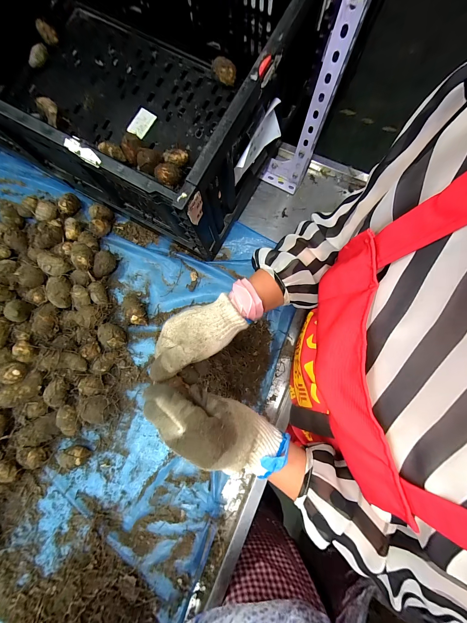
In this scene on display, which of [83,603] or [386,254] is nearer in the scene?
[386,254]

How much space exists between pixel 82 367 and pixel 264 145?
0.494 meters

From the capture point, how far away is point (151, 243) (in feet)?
1.631

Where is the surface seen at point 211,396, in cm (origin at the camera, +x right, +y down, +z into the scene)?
(-2.7, 10.4, 30.1)

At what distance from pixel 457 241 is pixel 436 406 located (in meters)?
0.112

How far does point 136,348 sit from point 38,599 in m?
0.396

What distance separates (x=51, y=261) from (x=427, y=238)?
51.8cm

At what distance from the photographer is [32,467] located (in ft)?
1.300

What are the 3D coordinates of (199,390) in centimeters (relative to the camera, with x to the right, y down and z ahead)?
(-4.1, 9.8, 30.1)

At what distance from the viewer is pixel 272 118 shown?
40.1cm

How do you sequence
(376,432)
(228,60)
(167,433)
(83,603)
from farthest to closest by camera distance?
(228,60)
(83,603)
(167,433)
(376,432)

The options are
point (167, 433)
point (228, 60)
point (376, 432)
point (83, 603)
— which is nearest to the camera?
point (376, 432)

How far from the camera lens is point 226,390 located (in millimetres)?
426

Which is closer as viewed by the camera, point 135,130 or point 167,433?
point 167,433

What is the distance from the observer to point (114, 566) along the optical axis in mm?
381

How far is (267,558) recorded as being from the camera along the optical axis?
0.426 metres

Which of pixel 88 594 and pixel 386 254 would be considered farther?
pixel 88 594

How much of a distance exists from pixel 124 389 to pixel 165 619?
347 mm

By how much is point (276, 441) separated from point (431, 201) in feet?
0.887

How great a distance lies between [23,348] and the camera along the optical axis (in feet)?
1.294

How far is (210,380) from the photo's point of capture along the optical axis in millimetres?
425

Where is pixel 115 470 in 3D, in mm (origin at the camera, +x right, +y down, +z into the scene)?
(-203, 273, 419)

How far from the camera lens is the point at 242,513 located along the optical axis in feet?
1.292
